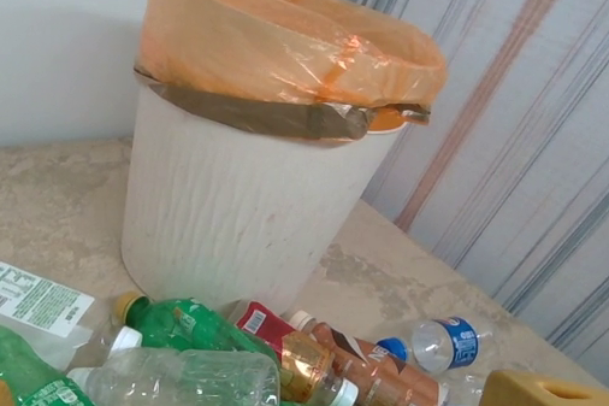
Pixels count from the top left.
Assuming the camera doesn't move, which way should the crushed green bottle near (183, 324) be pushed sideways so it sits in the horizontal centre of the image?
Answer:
Right
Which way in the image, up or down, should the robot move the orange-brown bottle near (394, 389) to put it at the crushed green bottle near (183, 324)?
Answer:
Up
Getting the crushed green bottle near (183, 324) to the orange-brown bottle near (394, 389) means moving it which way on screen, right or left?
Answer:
Right
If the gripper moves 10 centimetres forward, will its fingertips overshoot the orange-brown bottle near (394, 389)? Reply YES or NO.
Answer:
NO
